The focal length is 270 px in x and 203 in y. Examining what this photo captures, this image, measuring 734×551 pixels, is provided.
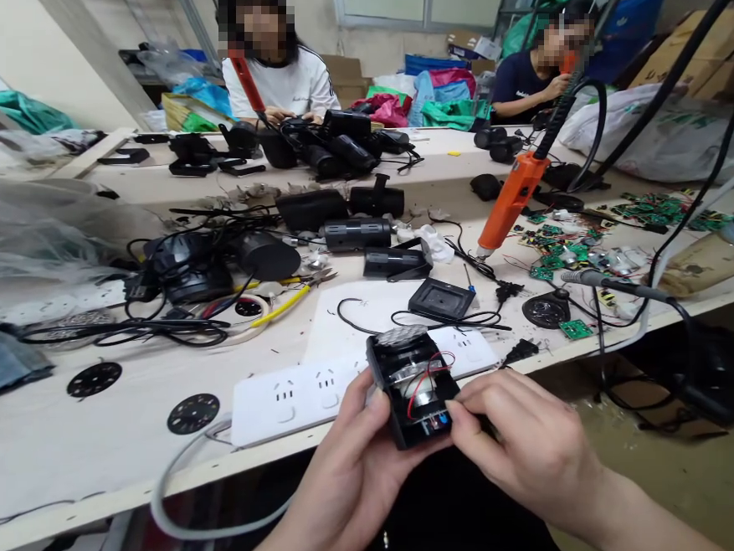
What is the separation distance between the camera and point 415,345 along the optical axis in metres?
0.268

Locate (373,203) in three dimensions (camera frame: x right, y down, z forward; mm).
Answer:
(14, -189, 526)

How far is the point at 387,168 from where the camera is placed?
76.3 centimetres

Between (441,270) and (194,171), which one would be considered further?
(194,171)

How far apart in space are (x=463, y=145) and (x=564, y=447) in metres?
1.107

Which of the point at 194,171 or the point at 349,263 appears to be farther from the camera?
the point at 194,171

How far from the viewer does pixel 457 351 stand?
31.3cm

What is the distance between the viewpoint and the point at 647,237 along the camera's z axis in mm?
477

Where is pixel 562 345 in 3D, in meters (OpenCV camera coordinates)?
(0.266, 0.129, 0.326)

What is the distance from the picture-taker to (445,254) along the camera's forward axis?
45.6cm

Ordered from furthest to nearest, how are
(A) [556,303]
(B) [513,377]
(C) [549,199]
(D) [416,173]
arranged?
(D) [416,173]
(C) [549,199]
(A) [556,303]
(B) [513,377]

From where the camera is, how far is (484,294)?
400 millimetres

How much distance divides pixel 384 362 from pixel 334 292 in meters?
0.216

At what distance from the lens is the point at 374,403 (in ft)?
0.658

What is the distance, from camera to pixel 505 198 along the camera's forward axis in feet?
0.893

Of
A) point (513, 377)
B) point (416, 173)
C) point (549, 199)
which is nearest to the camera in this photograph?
point (513, 377)

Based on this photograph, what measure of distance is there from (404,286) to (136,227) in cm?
47.2

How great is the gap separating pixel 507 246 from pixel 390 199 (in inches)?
10.62

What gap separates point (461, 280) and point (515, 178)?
0.229 m

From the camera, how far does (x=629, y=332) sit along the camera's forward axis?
0.332m

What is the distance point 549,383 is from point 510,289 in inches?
34.07

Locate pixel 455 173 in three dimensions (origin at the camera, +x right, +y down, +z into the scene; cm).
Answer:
(26.1, -40.1, 73.8)
